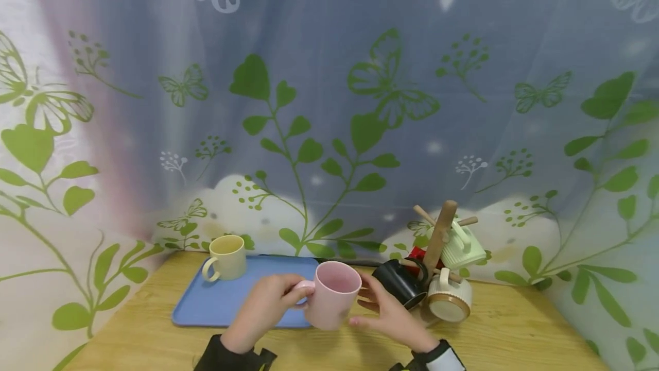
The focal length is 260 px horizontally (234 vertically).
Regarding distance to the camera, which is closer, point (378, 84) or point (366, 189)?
point (378, 84)

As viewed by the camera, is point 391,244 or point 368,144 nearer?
point 368,144

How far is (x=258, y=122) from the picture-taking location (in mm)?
503

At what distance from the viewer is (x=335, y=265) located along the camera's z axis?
0.44 m

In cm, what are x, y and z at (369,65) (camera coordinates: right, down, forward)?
(6.4, -21.9, 42.3)

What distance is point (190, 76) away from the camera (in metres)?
0.42

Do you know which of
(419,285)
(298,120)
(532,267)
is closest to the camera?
(298,120)

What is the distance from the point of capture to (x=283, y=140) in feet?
1.67

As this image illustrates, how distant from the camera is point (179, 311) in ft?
1.80

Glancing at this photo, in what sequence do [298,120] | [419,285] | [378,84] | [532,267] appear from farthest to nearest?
[532,267] → [419,285] → [298,120] → [378,84]

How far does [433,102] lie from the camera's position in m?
0.44

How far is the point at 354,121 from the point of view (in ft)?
1.56

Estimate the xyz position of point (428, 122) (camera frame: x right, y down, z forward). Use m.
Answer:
(0.178, -0.125, 0.465)

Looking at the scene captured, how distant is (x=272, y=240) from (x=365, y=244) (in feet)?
0.80

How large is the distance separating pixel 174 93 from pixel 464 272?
78.2cm

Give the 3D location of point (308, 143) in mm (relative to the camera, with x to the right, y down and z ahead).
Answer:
(-41, -93, 508)

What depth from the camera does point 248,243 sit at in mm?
678

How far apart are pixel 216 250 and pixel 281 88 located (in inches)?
17.61

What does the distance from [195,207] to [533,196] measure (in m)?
0.76

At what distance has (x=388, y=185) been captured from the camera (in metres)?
0.55

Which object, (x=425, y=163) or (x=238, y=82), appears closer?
(x=238, y=82)

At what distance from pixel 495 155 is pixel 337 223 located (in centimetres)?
36.1

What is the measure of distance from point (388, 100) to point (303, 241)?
1.399ft
